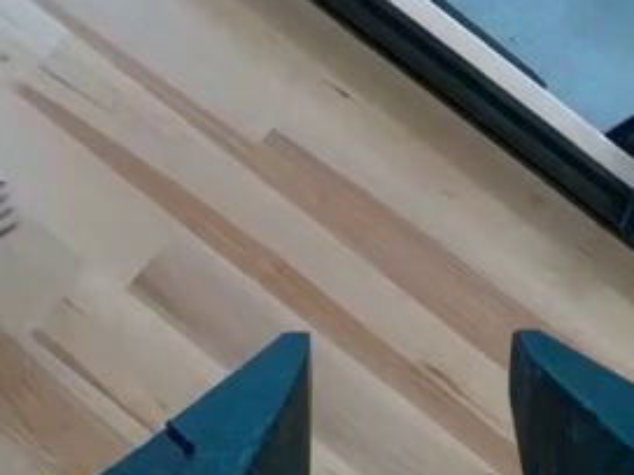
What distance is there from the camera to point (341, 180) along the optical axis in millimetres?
408

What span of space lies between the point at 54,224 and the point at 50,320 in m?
0.05

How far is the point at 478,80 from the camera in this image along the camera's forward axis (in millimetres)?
408

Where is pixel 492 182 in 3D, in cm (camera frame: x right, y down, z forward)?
(9.7, -3.0, 41.4)

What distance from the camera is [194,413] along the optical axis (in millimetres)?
78

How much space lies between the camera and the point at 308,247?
401 millimetres

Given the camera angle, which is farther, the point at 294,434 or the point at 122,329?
the point at 122,329

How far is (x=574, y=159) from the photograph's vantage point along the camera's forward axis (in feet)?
1.33

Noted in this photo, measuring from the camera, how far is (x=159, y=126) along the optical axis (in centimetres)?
40.6

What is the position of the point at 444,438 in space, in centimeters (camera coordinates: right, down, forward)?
(6.6, 10.4, 39.0)

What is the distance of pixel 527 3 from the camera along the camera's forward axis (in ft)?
4.52

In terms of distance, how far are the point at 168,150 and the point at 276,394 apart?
33.6 centimetres

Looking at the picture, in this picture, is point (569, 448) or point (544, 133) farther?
point (544, 133)

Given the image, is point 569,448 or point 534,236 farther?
point 534,236

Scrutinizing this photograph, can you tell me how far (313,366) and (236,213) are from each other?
9.0 centimetres

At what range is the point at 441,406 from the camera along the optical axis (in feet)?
1.29

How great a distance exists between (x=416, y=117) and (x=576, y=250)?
0.377 feet

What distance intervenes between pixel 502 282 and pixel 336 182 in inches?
4.10

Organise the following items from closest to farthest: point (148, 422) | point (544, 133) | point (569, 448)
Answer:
point (569, 448) → point (148, 422) → point (544, 133)

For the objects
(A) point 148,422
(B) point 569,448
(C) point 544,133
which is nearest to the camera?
(B) point 569,448

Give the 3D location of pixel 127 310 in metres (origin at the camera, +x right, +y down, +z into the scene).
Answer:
(-0.096, 0.037, 0.389)

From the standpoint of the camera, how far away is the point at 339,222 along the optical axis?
404 mm

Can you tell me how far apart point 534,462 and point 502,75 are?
0.35m
